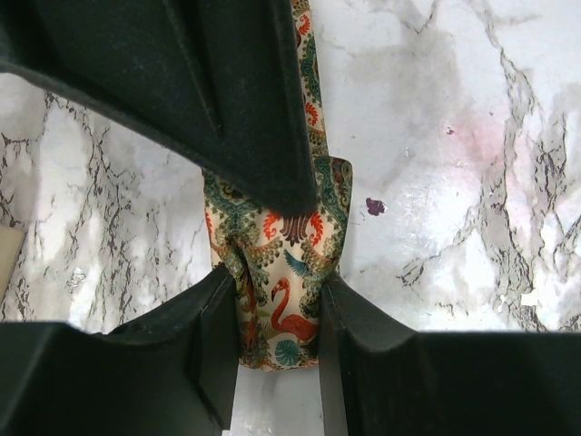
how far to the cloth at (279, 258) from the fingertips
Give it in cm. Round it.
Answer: About 4 cm.
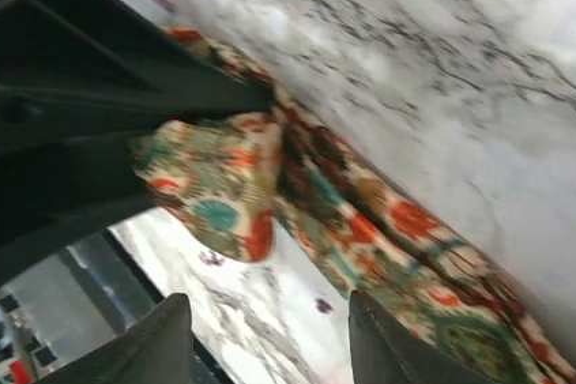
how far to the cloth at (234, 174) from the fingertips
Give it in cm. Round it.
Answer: About 4 cm.
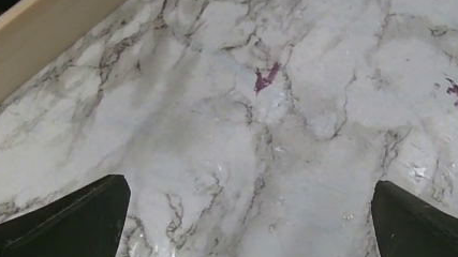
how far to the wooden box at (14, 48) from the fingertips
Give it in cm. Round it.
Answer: About 19 cm.
